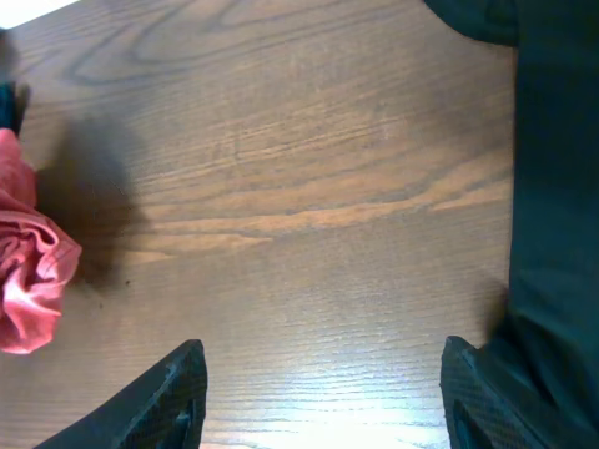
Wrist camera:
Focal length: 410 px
Is the point at (x=121, y=170) at a shallower depth than the point at (x=477, y=132)? Reply YES or NO.
NO
Let me know the depth of the point at (x=448, y=280).
approximately 30.9 cm
What distance is the point at (x=227, y=191) from the camera at?
approximately 39.4 cm
Which object has the greater depth, the point at (x=487, y=147) or the point at (x=312, y=72)?
the point at (x=312, y=72)
